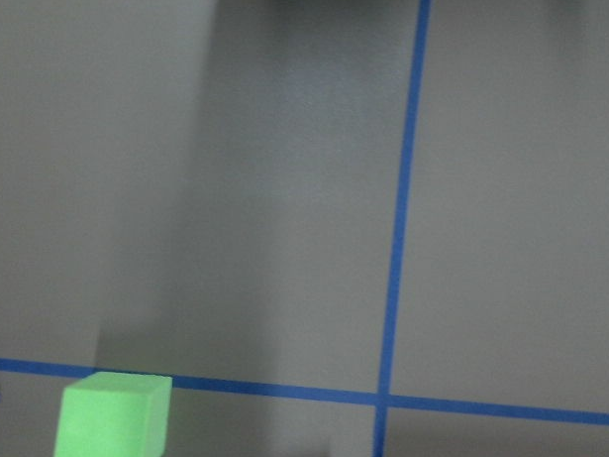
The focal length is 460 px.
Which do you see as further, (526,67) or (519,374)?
(526,67)

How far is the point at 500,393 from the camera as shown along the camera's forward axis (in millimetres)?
380

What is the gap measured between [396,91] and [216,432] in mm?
328

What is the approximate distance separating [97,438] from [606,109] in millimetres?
490

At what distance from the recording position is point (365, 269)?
38.9 cm

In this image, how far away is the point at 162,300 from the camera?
384mm

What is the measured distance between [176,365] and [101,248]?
117mm

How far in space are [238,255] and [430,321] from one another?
172mm

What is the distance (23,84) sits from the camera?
1.311ft

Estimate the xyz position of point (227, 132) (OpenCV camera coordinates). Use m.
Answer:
(-0.067, -0.084, 0.399)

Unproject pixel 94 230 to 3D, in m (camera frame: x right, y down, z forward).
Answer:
(-0.179, 0.002, 0.389)

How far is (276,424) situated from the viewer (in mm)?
376

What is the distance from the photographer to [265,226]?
39.1 cm

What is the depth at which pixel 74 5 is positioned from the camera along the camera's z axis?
40.7cm

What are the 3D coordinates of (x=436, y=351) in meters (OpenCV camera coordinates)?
(0.110, 0.103, 0.383)

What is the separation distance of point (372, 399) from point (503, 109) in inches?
10.84

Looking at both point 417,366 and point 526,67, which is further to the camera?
point 526,67

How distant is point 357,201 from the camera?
1.294ft

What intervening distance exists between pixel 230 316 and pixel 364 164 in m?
0.174

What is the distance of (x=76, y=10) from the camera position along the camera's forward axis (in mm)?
407
